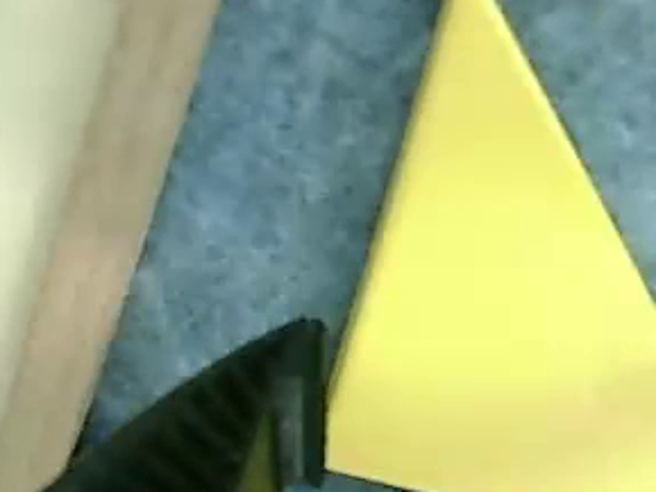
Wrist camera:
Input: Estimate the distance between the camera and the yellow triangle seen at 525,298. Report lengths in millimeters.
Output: Looks like 128 mm.
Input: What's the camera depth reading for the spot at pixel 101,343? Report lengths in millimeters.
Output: I'd say 135 mm.
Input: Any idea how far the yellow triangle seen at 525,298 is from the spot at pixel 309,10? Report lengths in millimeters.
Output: They're about 45 mm apart.
